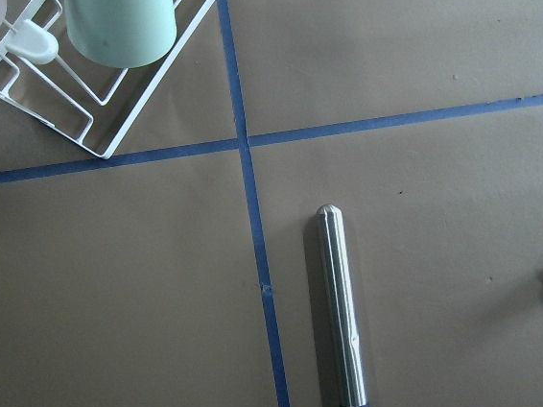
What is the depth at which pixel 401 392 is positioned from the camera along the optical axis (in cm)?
39.7

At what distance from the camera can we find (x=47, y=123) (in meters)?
0.383

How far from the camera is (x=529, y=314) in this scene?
408mm

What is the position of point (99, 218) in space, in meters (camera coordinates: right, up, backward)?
(-0.151, -0.013, -0.391)

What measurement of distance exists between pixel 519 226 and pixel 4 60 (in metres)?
0.487

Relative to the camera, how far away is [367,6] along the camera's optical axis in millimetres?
417

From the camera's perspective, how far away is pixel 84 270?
387mm

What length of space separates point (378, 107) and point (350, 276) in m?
0.157

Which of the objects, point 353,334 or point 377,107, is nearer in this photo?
point 353,334

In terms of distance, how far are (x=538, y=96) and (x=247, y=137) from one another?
0.911 feet

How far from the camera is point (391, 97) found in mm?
413

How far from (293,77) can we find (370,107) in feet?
0.251

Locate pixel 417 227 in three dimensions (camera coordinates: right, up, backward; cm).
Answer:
(13.3, -2.1, -40.7)

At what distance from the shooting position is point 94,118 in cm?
39.4

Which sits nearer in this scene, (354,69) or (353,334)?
(353,334)

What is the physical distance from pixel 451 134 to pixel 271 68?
6.98 inches

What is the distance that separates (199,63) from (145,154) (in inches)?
3.73

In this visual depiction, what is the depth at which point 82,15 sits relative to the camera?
0.280 m

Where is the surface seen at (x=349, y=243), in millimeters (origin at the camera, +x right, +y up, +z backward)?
(71, -36, -402)

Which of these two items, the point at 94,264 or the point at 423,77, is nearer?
the point at 94,264

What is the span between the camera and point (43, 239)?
0.386 metres
